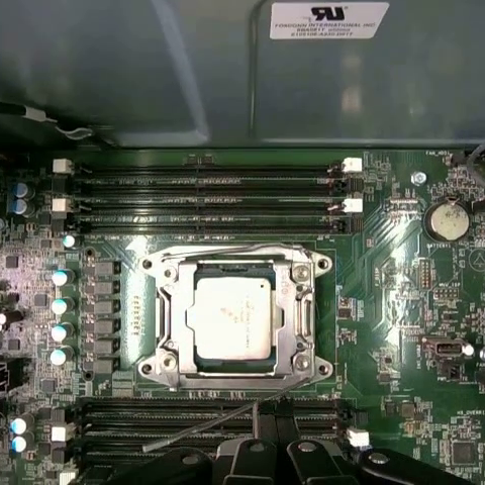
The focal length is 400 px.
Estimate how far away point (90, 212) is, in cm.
21.4
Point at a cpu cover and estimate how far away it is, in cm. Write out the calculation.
Pixel: (174, 309)
Edge pixels: (235, 247), (235, 389)
Size in pixels = 389 − 247 = 142 px
Actual size ≈ 7.5 cm
Depth = focal length × actual size / size in pixels = 400 × 7.5 / 142 = 21.1 cm
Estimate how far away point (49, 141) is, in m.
0.21
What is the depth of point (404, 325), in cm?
21.3
